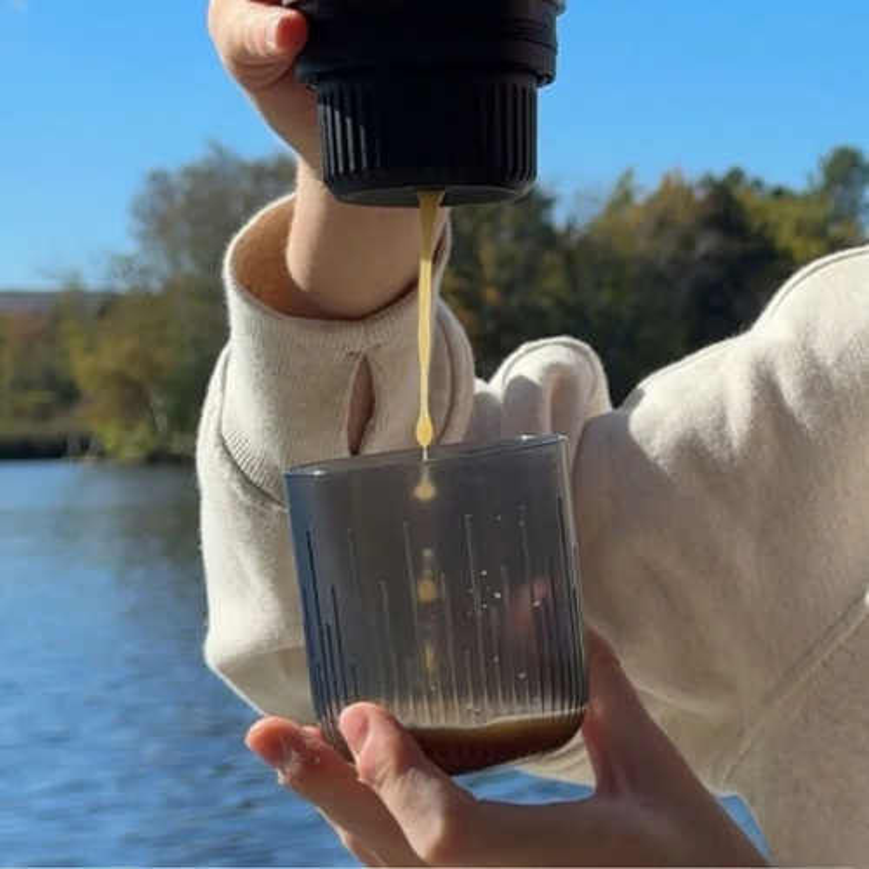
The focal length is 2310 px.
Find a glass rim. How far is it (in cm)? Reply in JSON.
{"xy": [433, 456], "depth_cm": 64.2}
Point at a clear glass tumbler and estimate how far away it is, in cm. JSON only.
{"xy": [445, 597], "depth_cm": 60.8}
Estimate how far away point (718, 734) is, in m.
0.85
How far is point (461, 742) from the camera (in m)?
0.63
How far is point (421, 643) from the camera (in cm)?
61.3
